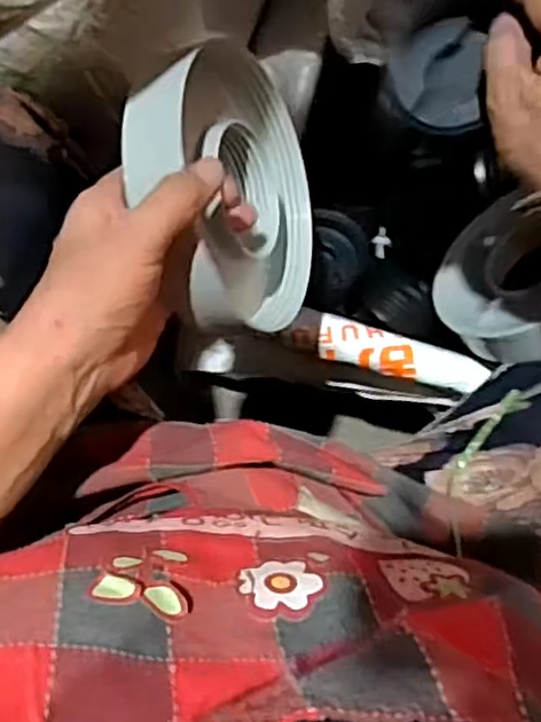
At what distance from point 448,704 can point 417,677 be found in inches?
0.41

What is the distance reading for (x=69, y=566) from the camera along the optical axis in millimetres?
257

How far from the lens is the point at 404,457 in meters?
0.496

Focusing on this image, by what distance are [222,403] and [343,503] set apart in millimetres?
357

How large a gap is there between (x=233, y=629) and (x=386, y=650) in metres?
0.065

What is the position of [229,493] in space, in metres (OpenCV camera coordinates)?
(-0.023, 0.074, 0.423)

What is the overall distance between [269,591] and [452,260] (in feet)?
1.385

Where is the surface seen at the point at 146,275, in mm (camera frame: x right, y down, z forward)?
(-54, -37, 329)

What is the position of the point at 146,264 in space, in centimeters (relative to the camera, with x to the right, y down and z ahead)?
(-5.3, -4.1, 32.6)

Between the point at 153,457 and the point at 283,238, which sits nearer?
the point at 153,457

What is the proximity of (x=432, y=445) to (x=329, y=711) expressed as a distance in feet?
1.117

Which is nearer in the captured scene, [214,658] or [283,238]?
[214,658]

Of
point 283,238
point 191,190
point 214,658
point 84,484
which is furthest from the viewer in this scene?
point 283,238

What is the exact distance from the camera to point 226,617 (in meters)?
0.253

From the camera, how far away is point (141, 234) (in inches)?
12.79

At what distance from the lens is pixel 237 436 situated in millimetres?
430

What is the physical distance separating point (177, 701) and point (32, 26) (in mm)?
371

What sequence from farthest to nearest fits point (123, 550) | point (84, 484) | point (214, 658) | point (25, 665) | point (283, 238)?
point (283, 238) > point (84, 484) > point (123, 550) > point (214, 658) > point (25, 665)

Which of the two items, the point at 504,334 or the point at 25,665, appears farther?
the point at 504,334

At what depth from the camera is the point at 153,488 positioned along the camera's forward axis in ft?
1.319

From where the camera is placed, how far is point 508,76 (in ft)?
1.240

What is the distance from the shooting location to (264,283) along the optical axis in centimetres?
49.1

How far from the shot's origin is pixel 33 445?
33.2 cm
